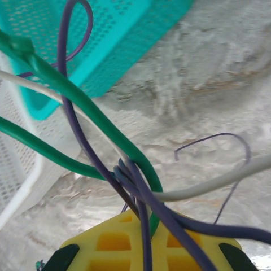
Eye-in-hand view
the spot at pixel (x=94, y=66) vs the spot at pixel (x=28, y=262) nearer ... The spot at pixel (x=94, y=66).
the spot at pixel (x=173, y=55) vs the spot at pixel (x=262, y=119) nearer ... The spot at pixel (x=262, y=119).
depth of the spot at pixel (x=234, y=146) ... 23.8 centimeters.
